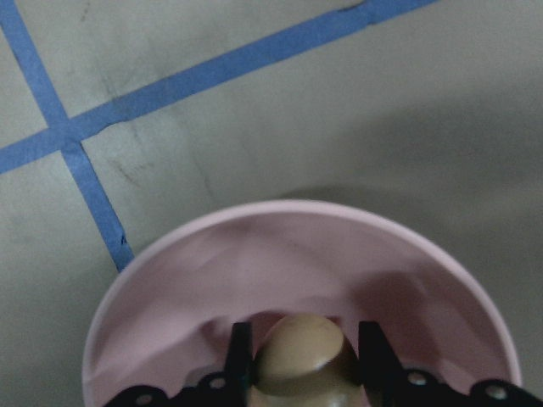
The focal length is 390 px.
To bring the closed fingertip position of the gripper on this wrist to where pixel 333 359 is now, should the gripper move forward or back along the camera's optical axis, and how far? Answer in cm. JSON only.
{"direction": "back", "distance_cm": 2.7}

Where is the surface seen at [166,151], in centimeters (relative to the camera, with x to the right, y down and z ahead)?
(-4.5, -2.1, 16.2)

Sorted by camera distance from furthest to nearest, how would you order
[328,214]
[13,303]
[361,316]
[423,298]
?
1. [13,303]
2. [361,316]
3. [423,298]
4. [328,214]

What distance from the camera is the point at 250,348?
14.1 cm

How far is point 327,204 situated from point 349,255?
55 mm

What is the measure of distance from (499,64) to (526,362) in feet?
0.411

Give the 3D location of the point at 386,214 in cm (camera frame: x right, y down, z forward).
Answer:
(4.5, 0.5, 15.9)

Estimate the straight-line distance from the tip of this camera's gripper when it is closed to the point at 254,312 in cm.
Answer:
2.5

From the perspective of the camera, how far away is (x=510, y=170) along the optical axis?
15.1 cm

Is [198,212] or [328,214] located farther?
[198,212]

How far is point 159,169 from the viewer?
0.537 feet

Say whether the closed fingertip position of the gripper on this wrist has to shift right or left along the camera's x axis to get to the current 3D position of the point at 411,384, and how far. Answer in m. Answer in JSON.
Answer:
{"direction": "right", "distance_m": 0.026}

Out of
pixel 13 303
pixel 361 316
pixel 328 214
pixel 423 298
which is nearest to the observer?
pixel 328 214

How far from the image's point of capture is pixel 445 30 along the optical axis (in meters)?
0.143

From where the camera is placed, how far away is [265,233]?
0.152 m

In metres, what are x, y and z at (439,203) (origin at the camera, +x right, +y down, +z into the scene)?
(0.066, 0.000, 0.156)

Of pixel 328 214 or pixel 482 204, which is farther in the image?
pixel 482 204

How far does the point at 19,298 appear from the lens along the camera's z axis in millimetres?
184

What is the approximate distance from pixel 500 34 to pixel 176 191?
0.137 m

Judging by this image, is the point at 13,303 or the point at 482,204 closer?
the point at 482,204

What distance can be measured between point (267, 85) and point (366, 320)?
0.104 metres

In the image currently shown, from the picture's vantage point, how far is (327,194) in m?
0.159

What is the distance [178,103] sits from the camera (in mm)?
157

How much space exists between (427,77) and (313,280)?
9.0 cm

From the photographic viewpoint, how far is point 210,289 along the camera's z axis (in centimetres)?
16.2

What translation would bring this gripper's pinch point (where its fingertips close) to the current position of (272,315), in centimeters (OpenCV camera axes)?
(-1.3, -1.0, 0.8)

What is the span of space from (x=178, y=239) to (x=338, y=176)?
2.87 inches
